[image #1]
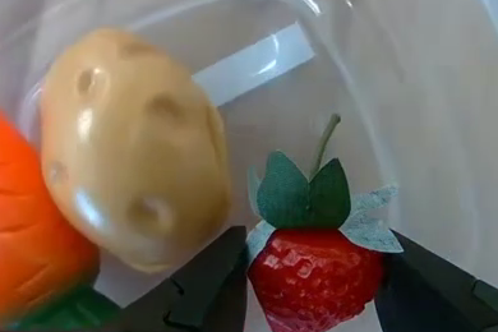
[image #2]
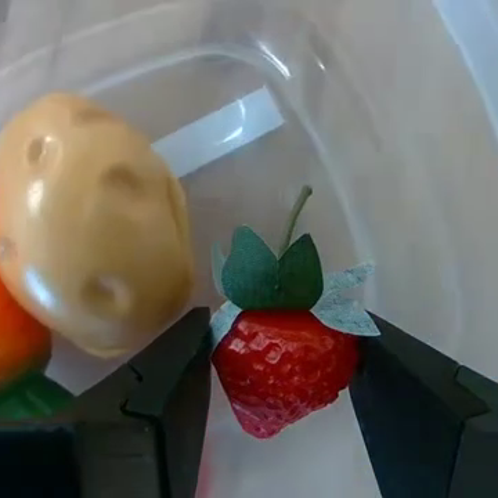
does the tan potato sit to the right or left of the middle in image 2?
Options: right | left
left
